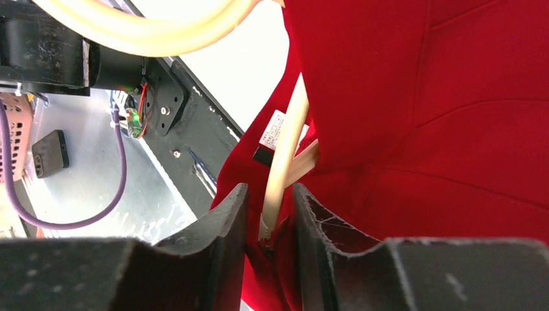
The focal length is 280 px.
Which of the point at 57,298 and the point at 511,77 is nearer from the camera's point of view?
the point at 57,298

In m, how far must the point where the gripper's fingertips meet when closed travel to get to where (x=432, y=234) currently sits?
0.118

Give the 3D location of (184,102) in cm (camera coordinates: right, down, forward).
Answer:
(-10.2, -6.3, 32.2)

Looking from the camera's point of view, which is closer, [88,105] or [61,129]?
[88,105]

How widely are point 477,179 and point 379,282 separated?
0.572 ft

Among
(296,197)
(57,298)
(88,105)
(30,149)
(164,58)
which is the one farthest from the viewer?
(30,149)

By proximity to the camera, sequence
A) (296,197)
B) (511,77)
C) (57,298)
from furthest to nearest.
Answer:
(511,77) > (296,197) > (57,298)

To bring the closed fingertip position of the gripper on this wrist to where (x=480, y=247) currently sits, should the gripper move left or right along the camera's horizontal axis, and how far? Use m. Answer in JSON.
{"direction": "right", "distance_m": 0.027}

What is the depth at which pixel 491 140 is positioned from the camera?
0.546 ft

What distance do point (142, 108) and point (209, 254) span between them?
0.353 m

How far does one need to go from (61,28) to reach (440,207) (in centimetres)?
34.7

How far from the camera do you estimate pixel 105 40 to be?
8.0cm

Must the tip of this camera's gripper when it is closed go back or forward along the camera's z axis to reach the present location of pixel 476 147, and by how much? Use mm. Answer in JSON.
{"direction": "forward", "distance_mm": 21}

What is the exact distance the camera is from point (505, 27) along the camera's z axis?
15.5cm

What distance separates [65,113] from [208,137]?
38.8cm

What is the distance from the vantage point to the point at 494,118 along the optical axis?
0.541 feet

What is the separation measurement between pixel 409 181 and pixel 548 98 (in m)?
0.084

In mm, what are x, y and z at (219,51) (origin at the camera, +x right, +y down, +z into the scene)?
(-56, -110, 292)

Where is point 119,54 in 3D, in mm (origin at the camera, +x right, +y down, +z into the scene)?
(-175, -117, 316)

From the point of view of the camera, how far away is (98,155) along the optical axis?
0.463 meters

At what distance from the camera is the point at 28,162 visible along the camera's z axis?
66.7 cm

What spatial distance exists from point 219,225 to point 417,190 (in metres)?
0.149

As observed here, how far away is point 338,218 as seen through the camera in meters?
0.095

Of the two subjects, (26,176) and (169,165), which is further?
(26,176)

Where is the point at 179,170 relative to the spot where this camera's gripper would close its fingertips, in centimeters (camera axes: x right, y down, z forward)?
(-11.4, 0.1, 19.3)

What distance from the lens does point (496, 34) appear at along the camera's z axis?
15.7 cm

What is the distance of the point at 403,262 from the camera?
0.107 feet
